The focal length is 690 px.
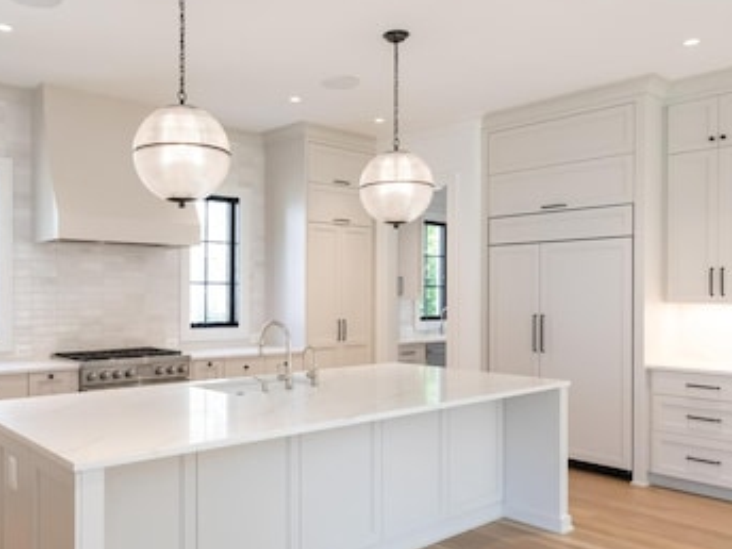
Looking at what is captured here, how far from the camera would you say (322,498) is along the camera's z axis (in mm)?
3072

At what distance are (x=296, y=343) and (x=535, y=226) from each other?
222 centimetres

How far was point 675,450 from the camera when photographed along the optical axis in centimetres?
490

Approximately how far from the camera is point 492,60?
15.2 ft

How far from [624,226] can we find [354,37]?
94.7 inches

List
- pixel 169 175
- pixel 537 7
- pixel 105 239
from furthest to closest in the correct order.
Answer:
pixel 105 239 → pixel 537 7 → pixel 169 175

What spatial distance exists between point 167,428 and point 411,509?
66.6 inches

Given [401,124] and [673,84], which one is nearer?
[673,84]

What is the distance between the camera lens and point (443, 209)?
7.15 m

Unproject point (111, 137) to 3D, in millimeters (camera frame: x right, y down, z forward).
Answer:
(-1885, -1008, 4972)

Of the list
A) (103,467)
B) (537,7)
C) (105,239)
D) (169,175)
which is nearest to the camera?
(103,467)

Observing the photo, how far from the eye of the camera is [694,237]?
5.12 meters

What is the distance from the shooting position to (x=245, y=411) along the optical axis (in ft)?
8.71

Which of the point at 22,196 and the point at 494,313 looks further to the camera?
the point at 494,313

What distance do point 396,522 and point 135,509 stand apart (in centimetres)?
152

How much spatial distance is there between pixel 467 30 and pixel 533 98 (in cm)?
159

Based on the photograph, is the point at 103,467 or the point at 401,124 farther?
the point at 401,124

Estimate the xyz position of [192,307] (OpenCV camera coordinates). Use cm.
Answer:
(-153, 29, 588)

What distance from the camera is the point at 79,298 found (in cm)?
507

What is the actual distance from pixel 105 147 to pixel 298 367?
90.8 inches

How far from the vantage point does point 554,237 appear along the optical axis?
18.1ft

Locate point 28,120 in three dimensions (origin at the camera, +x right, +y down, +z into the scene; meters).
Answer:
(-2.47, -1.13, 4.87)

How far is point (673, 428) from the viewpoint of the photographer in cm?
492
